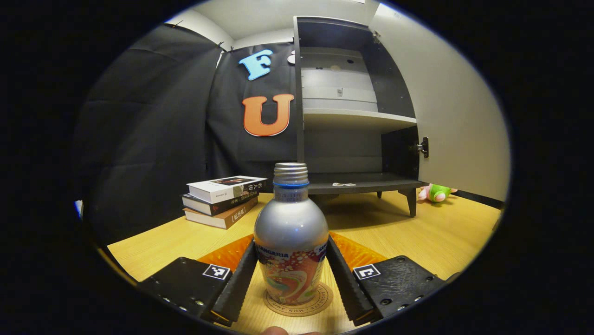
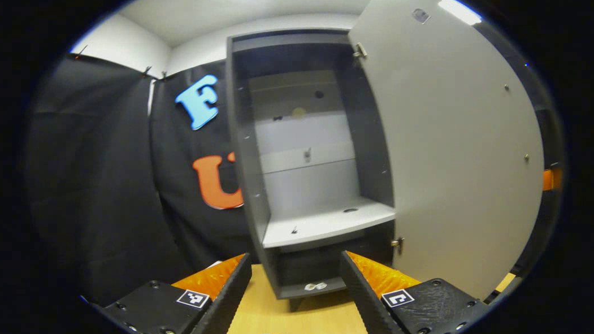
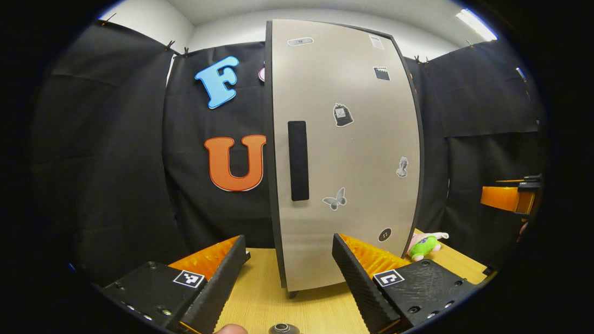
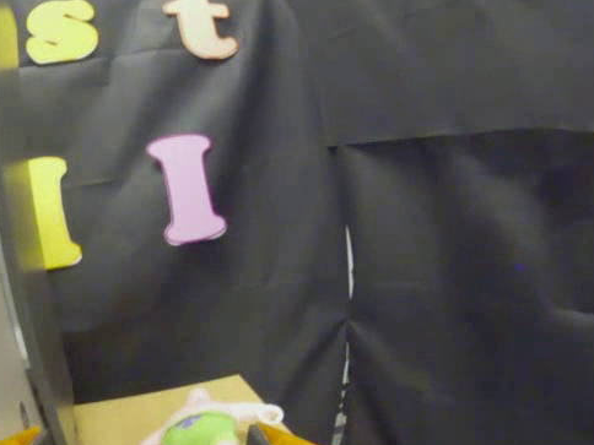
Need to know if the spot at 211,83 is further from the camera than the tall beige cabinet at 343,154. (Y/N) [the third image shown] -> Y
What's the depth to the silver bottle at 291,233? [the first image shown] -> approx. 86 millimetres
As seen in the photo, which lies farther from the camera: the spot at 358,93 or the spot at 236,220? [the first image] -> the spot at 358,93
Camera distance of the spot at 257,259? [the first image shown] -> approx. 104 millimetres
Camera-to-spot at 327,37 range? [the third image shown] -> approx. 298 millimetres
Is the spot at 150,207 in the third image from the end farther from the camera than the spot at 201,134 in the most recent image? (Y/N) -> N
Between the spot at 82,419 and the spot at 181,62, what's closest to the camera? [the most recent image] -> the spot at 82,419
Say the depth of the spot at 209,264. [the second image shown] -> approx. 769 millimetres
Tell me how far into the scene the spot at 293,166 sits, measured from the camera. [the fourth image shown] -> approx. 1123 millimetres
